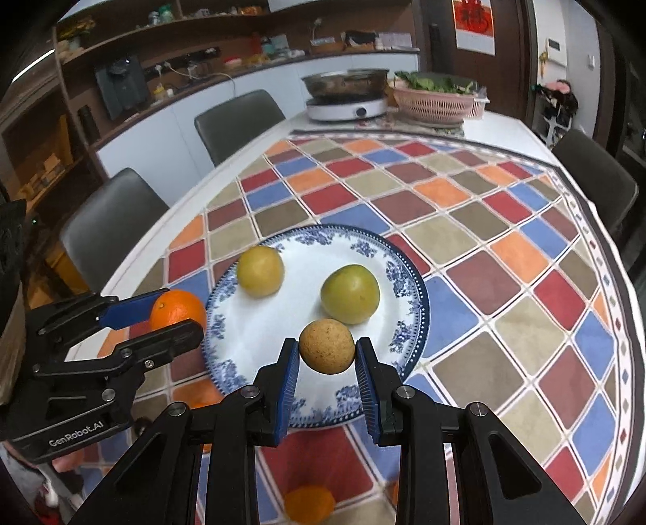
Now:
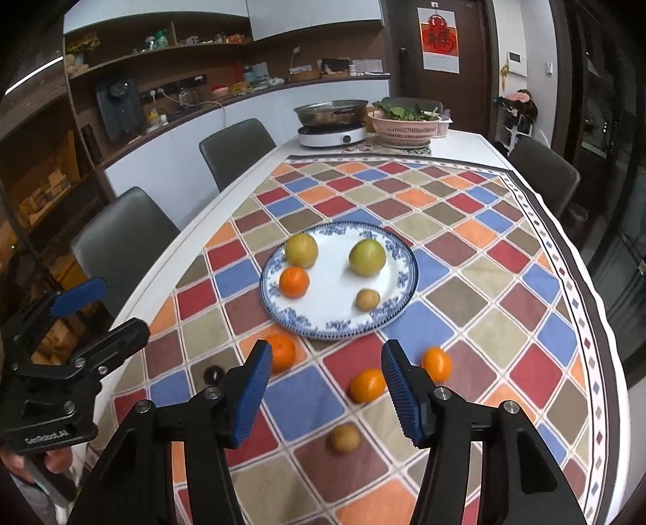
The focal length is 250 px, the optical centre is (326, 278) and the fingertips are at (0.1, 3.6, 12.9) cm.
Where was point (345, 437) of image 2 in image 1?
out of view
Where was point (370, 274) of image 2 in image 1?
[350, 321]
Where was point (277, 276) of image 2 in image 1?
[226, 305]
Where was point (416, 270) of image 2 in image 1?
[425, 321]
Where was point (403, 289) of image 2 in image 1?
[398, 356]
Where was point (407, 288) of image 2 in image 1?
[405, 353]
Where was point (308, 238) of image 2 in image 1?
[268, 254]
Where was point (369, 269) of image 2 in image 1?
[350, 313]
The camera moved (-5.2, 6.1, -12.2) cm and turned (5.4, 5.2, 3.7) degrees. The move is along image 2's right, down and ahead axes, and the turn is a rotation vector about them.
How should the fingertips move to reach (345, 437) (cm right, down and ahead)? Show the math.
Match in image 1: out of view, so can't triangulate
Depth by eye ≈ 18.4 cm
Right of the camera ≈ 1.6 cm
Down from the camera ≈ 13.8 cm
From the fingertips = (right, down, depth) - fingertips = (1.6, 13.8, 18.4) - (0.1, 3.6, 12.9) = (1.5, 10.2, 5.5) cm
Is that point where the fingertips would close? no
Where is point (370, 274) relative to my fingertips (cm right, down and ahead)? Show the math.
Match in image 1: (350, 321)
Lens distortion: small
Corrected for the turn = (350, 321) rotated by (-5.4, -5.2, -3.7) degrees = (331, 344)
Disparity in y = 344 - 274 = 70 px
Pixels from centre = 344 - 278 = 66 px
Depth = (focal length · move down - pixels from centre · move ahead) / disparity = (250 · 6.1 - 66 · (-12.2)) / 70 = (1525 - (-805.2)) / 70 = 2330.2 / 70 = 33.3 cm
Right of the camera = (x - centre x) · depth / focal length = (370 - 326) · 33.3 / 250 = 5.9 cm
Down from the camera = (y - centre y) · depth / focal length = (274 - 278) · 33.3 / 250 = -0.5 cm
From the fingertips = (right, down, depth) - fingertips = (5.9, -0.5, 33.3) - (0.1, 3.6, 12.9) = (5.8, -4.1, 20.4) cm
Is that point where the fingertips would close? no
